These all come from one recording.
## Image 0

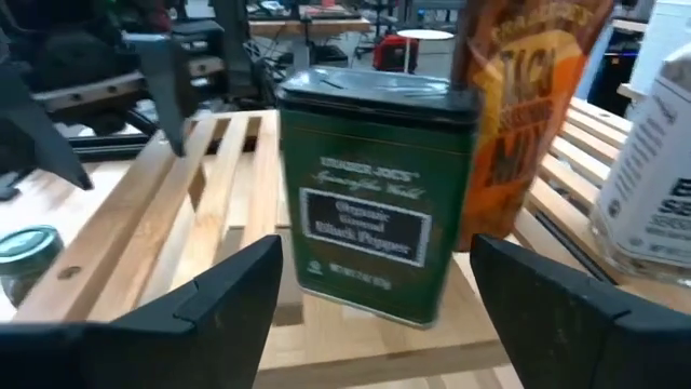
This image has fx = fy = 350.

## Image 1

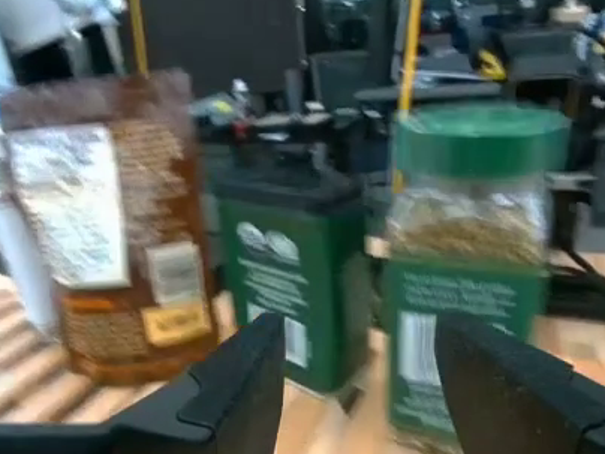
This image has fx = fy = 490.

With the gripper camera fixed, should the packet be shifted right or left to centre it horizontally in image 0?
Left.

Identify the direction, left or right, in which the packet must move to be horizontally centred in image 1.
Right.

